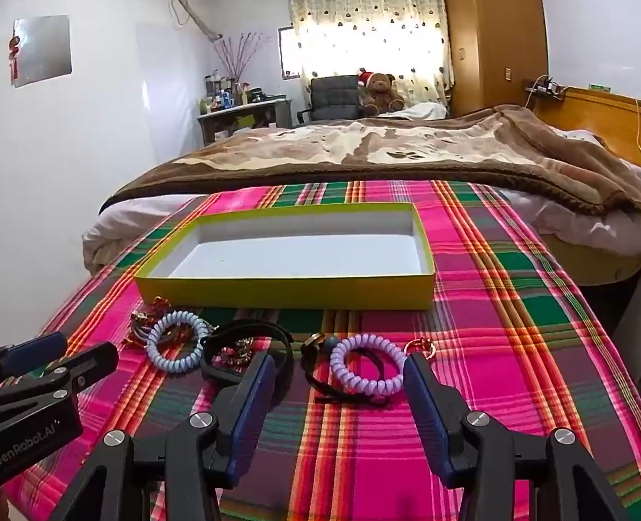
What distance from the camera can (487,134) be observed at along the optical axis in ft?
4.505

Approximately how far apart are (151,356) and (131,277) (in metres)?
0.177

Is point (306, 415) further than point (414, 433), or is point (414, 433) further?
point (306, 415)

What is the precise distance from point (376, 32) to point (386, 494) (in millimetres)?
2967

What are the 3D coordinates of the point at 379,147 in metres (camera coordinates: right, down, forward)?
(0.221, -0.438, 1.116)

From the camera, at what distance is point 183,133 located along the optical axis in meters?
2.146

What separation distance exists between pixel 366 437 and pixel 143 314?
215 millimetres

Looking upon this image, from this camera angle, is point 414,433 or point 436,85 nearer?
point 414,433

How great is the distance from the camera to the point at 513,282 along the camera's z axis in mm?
245

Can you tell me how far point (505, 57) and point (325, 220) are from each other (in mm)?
2096

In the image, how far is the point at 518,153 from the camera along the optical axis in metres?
1.026

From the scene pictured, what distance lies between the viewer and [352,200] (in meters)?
0.458

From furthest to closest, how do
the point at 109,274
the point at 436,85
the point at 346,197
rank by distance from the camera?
the point at 436,85
the point at 346,197
the point at 109,274

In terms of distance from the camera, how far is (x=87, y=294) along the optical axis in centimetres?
31.2

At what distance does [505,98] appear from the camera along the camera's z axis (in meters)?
1.577

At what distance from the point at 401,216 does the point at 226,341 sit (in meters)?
0.237

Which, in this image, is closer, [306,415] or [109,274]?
[306,415]

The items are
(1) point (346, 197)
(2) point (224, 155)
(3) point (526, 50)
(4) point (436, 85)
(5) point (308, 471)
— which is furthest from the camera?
(4) point (436, 85)

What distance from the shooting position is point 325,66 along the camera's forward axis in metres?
2.369

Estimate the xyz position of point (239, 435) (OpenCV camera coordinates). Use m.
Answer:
(-0.022, 0.045, 0.069)

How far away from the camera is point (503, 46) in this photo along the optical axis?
1407mm

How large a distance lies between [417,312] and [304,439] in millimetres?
132

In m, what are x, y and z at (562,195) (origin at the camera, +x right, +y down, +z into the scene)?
(0.550, -0.162, 0.535)
